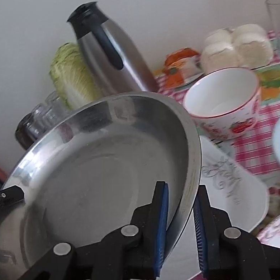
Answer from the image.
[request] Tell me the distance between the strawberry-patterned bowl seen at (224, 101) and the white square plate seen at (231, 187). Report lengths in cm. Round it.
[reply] 16
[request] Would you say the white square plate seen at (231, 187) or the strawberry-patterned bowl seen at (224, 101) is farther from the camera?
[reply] strawberry-patterned bowl
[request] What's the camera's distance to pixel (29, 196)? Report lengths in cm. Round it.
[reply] 24
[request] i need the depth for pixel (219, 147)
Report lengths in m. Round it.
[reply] 0.30
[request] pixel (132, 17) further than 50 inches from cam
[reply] no
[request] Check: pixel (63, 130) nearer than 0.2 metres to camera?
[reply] no
